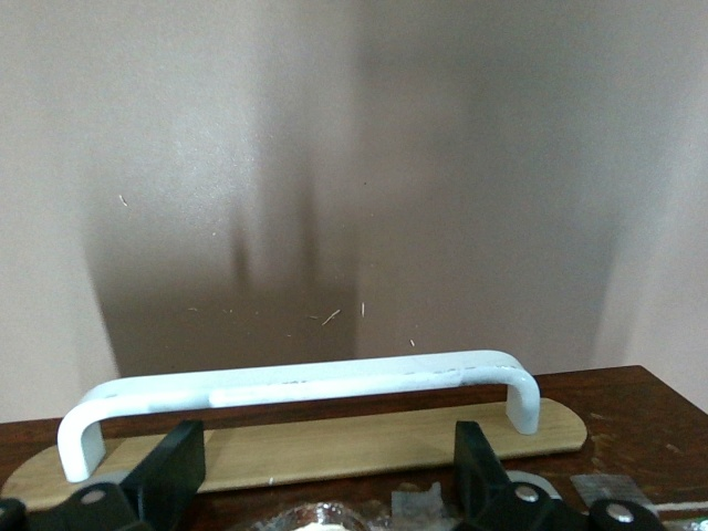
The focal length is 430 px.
Operator: Is the white handle at pixel (141, 395) less than 90 mm from the gripper's fingertips?
(A) No
(B) Yes
Robot: (B)
Operator: Which way should the end effector shift to line up with the pale wooden backing plate at pixel (277, 454), left or right?
(A) right
(B) left
Robot: (B)
Operator: I want to know how far the pale wooden backing plate at pixel (277, 454) is from the camera.
(A) 280 mm
(B) 159 mm
Robot: (B)
